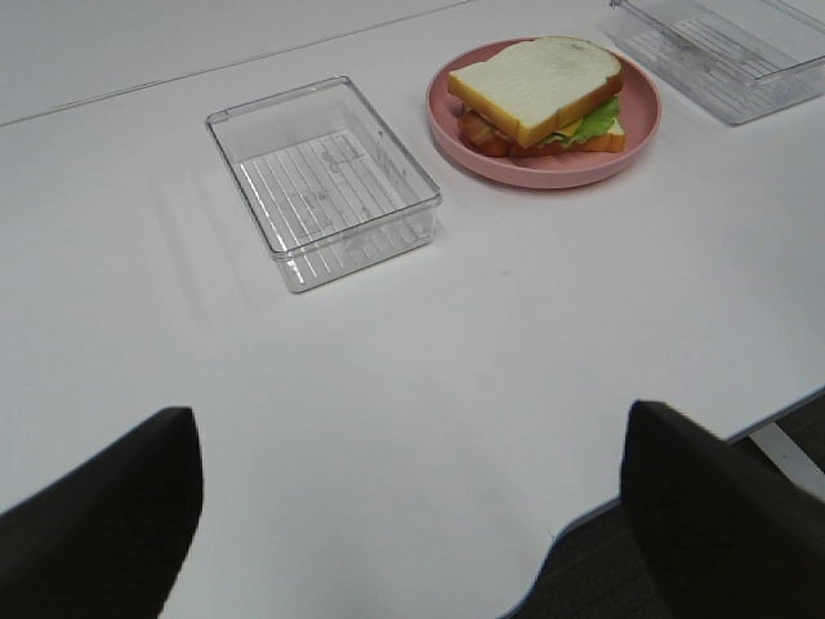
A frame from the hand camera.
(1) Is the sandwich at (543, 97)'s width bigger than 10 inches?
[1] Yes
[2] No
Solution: [2]
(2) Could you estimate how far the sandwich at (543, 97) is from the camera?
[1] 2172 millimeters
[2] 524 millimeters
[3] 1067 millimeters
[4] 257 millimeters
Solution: [2]
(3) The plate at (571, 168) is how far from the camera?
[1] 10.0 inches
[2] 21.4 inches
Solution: [2]
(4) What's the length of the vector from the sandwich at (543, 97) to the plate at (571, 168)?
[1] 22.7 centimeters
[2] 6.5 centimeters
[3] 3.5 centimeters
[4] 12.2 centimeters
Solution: [2]
